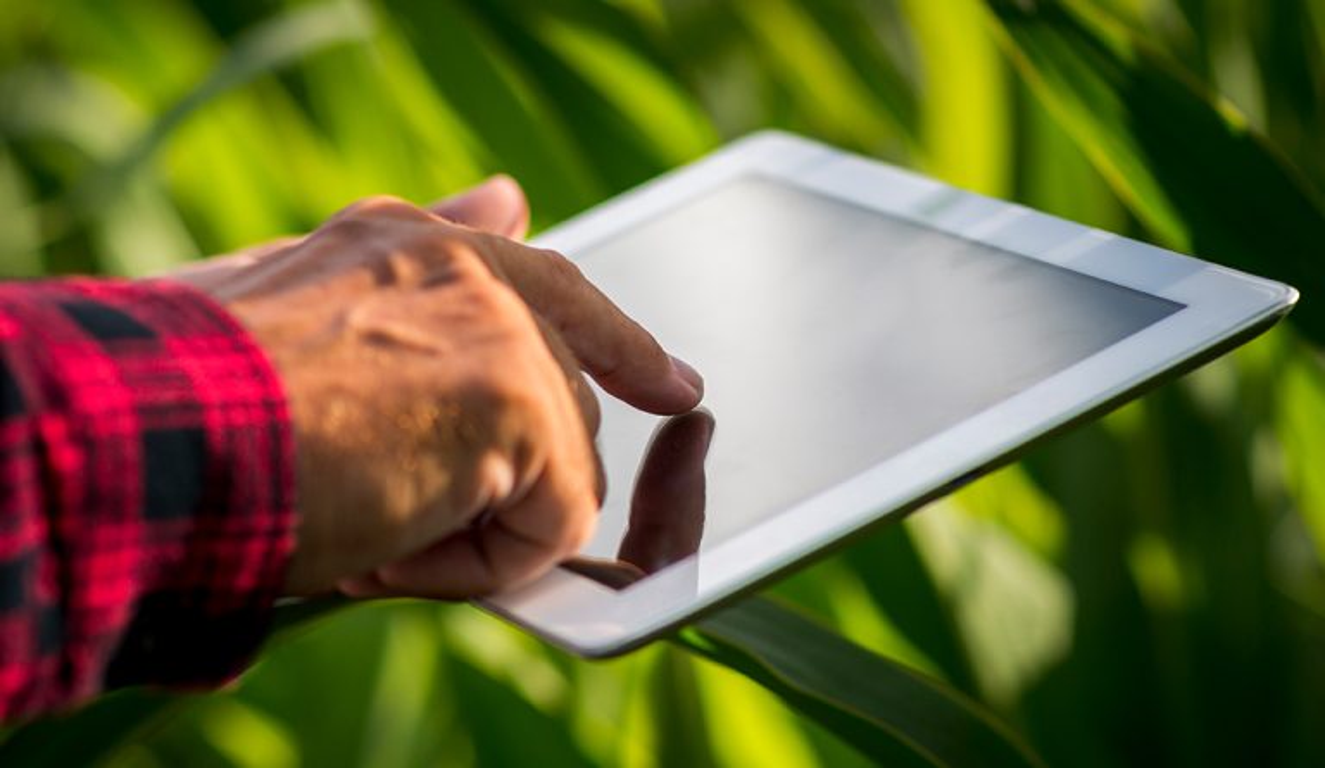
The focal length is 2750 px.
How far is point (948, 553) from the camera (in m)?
0.91
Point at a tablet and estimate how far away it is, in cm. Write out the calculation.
Position in the image: (847, 361)
Edges: (482, 603), (1282, 285)
Size in the image = √((1282 − 482)² + (603 − 285)²) = 861 px
Physical size ≈ 22.5 cm
Depth = focal length × physical size / size in the image = 2750 × 22.5 / 861 = 71.9 cm
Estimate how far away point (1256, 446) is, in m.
0.91
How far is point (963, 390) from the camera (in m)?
0.69
